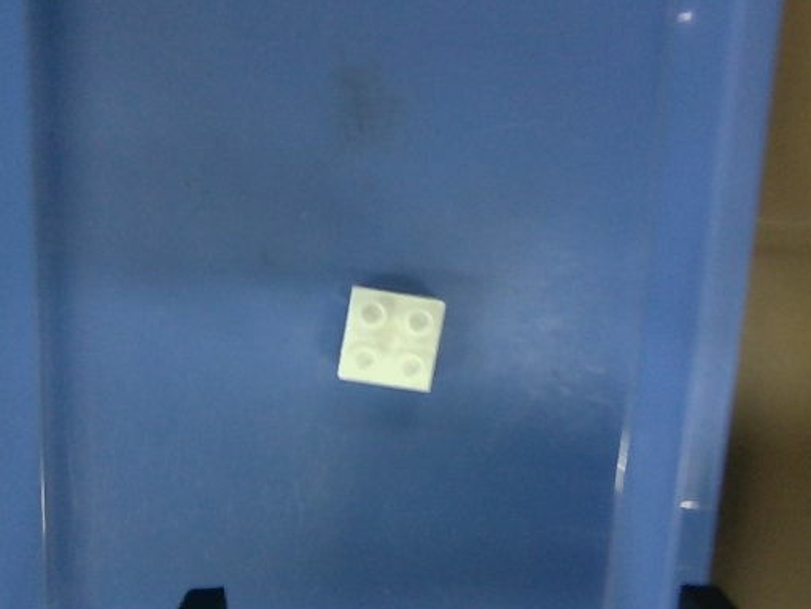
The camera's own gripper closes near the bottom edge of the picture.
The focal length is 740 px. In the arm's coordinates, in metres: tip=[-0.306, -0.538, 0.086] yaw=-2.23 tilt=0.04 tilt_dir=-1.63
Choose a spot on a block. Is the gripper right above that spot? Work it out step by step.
Block: pixel (391, 328)
Where the gripper would land: (425, 463)
Error right in the image ≈ -0.011 m
Error up in the image ≈ 0.051 m
Image right, in the arm's axes = (cos(yaw), sin(yaw)) = (cos(-2.23), sin(-2.23)) = (-0.612, -0.790)
Image up, in the arm's axes = (-sin(yaw), cos(yaw)) = (0.790, -0.612)
Move = error right × image right + error up × image up = -0.011 × (-0.612, -0.790) + 0.051 × (0.790, -0.612) = (0.047, -0.023) m
New position = tip + move = (-0.306, -0.538) + (0.047, -0.023) = (-0.259, -0.561) m
Distance to move = √(0.047² + (-0.023)²) = 0.052 m
Lined up (within 0.02 m)? 0.052 ≥ 0.02, so no
